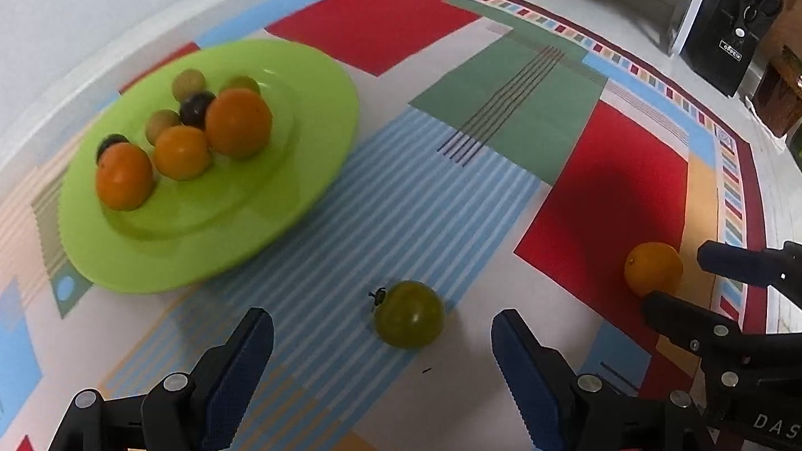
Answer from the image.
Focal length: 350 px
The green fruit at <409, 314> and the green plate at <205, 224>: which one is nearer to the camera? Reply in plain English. That's the green fruit.
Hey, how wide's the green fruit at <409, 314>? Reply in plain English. Looks like 2.7 cm.
